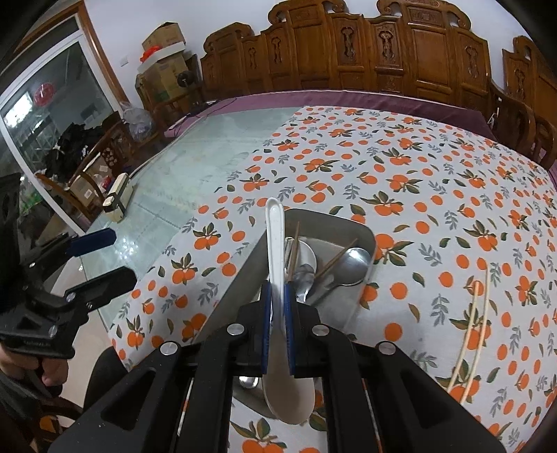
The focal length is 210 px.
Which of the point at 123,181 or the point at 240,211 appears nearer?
the point at 240,211

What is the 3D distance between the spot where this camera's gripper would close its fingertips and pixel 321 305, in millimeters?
118

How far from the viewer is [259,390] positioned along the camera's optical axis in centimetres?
18.5

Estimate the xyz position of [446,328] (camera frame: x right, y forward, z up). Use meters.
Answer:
(0.187, 0.165, -0.103)

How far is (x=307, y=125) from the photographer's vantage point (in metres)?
0.508

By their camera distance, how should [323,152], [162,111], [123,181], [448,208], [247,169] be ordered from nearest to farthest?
1. [448,208]
2. [323,152]
3. [247,169]
4. [123,181]
5. [162,111]

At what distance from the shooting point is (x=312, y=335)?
3.02 inches

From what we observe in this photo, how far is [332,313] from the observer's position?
21.9cm

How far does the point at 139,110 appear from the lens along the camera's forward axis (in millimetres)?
1368

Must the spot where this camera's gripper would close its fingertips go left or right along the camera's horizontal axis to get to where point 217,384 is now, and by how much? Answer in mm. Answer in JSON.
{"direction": "left", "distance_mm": 19}

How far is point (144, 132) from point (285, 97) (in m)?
1.223

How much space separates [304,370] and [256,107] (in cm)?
128.6

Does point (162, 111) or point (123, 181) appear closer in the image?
point (123, 181)

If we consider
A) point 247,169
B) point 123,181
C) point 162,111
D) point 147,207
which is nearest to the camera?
point 247,169

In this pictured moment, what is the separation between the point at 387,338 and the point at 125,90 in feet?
8.112

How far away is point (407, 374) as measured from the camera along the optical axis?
0.168ft

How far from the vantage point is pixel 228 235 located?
0.337 meters

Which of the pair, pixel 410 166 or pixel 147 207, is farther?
pixel 147 207

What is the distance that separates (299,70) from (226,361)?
1475 mm

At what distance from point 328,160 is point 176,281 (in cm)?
34.7

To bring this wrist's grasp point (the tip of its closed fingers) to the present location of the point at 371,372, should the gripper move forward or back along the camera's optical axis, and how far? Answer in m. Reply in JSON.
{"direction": "back", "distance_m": 0.067}

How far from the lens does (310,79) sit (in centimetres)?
106.0

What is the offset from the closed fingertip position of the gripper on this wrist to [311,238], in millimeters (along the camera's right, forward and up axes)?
(43, 141, 32)

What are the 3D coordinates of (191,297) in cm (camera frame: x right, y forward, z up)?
(-12.2, 28.1, -8.9)

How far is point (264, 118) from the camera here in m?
0.621

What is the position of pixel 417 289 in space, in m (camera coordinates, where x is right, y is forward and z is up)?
(0.162, 0.204, -0.063)
